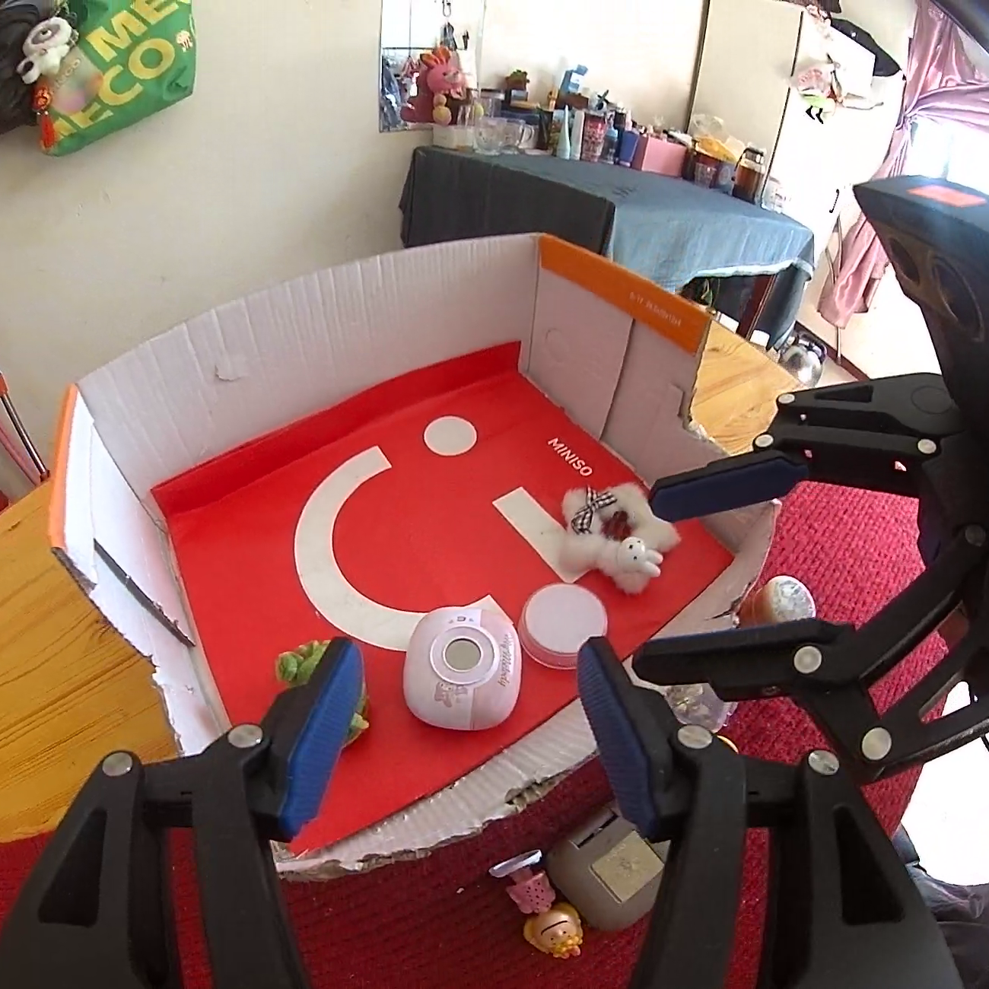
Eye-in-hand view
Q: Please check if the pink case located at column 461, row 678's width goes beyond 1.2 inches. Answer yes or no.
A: Yes
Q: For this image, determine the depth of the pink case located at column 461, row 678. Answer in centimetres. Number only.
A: 16.8
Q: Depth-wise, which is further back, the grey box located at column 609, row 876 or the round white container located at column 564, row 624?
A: round white container
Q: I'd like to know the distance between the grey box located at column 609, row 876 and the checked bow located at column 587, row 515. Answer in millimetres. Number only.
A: 166
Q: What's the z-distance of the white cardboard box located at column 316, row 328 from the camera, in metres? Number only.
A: 0.223
